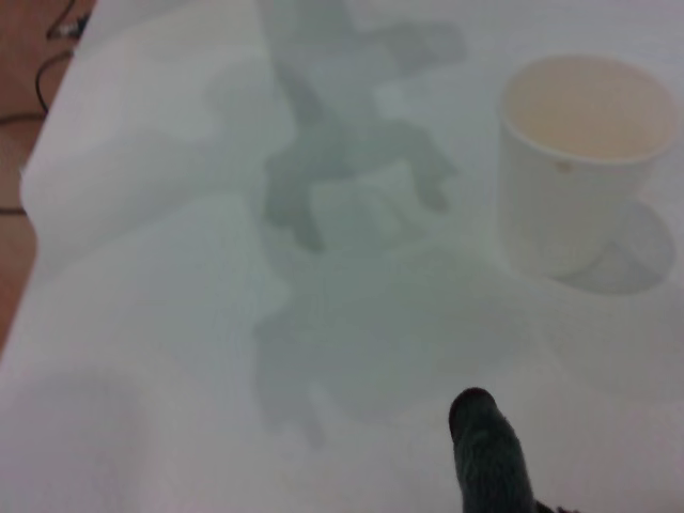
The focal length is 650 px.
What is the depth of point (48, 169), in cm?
38.7
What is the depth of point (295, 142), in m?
0.40
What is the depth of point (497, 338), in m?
0.31
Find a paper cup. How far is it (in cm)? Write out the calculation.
Position in the image: (588, 120)
Edges: (585, 266), (591, 56)
Size in pixels = sqrt((591 - 585)**2 + (266 - 56)**2) = 210 px
Actual size ~ 10.4 cm
Depth = focal length * actual size / size in pixels = 650 * 10.4 / 210 = 32.2 cm
